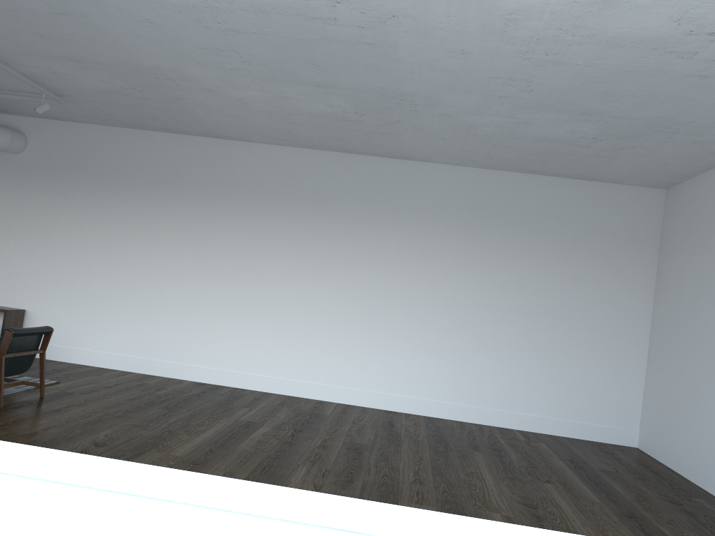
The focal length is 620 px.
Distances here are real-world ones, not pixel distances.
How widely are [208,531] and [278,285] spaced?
5682mm

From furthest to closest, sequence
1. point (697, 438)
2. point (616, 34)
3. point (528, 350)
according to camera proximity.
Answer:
1. point (528, 350)
2. point (697, 438)
3. point (616, 34)

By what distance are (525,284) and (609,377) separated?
153cm

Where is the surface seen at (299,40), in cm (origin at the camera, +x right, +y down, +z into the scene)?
(-44, -171, 465)

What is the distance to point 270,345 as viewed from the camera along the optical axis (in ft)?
26.4

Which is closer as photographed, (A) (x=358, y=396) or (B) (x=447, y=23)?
(B) (x=447, y=23)

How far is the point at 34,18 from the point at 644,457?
747 centimetres

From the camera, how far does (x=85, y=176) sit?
27.5ft

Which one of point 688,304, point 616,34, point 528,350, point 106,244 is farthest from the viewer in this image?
point 106,244

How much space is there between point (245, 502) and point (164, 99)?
18.1ft

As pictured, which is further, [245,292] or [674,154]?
[245,292]

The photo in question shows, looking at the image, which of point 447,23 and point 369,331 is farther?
point 369,331

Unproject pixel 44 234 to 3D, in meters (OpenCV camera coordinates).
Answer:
(-4.24, -0.46, 8.38)

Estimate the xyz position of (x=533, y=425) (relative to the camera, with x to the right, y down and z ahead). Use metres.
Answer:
(2.18, 1.96, 7.70)

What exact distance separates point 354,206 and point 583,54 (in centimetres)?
419

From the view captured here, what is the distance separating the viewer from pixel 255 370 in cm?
803

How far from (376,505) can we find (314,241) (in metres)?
5.87

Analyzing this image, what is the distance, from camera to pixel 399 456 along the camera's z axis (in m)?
5.58

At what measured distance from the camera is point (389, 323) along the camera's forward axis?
26.0 ft

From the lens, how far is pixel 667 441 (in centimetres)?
679

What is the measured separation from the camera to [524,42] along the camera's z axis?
4.18 metres

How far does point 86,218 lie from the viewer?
8.34 meters

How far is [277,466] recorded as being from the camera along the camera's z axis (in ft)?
15.6
